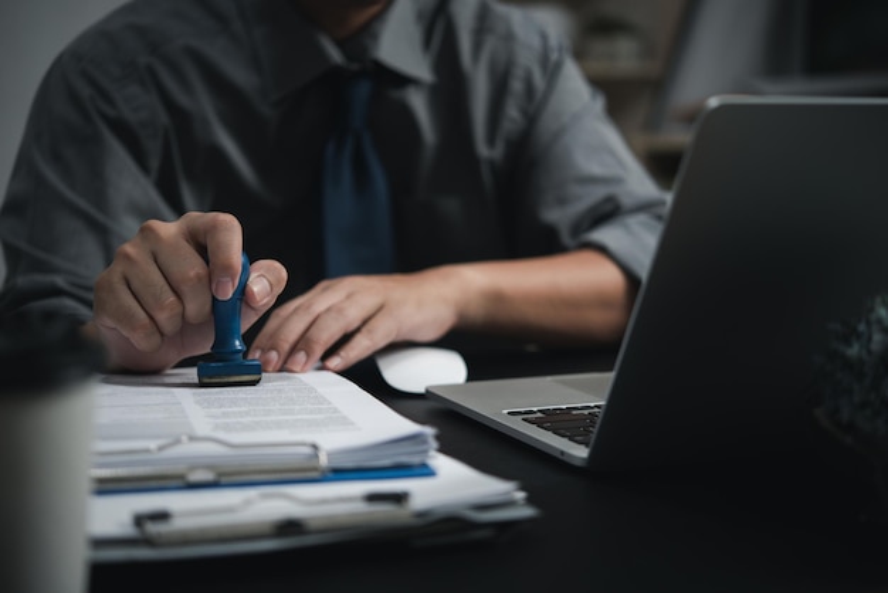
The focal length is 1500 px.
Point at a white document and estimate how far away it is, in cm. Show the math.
Pixel: (250, 423)
Edges: (97, 417), (431, 429)
Span in the image = sqrt((431 - 97)**2 + (429 - 417)**2) = 334 px
Actual span ~ 19.6 cm
Distance from the camera = focal length * actual span / span in the image = 1500 * 19.6 / 334 = 88.0 cm
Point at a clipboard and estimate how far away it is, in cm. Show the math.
Pixel: (308, 514)
Edges: (91, 535), (525, 501)
Span in the image = sqrt((525 - 91)**2 + (535 - 501)**2) = 435 px
Actual span ~ 22.1 cm
Distance from the camera = focal length * actual span / span in the image = 1500 * 22.1 / 435 = 76.2 cm
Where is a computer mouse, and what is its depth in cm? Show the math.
Pixel: (420, 368)
Edges: (376, 365), (467, 368)
Span in the image = sqrt((467 - 376)**2 + (368 - 365)**2) = 91 px
Actual span ~ 6.9 cm
Distance from the camera = focal length * actual span / span in the image = 1500 * 6.9 / 91 = 113.7 cm
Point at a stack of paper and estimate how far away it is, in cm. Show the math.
Pixel: (273, 471)
Edges: (94, 458), (515, 484)
Span in the image = sqrt((515 - 94)**2 + (484 - 458)**2) = 422 px
Actual span ~ 22.6 cm
Distance from the camera = focal length * actual span / span in the image = 1500 * 22.6 / 422 = 80.3 cm
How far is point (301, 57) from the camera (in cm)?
153.6
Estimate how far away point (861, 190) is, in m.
0.87
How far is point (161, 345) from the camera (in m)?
1.07
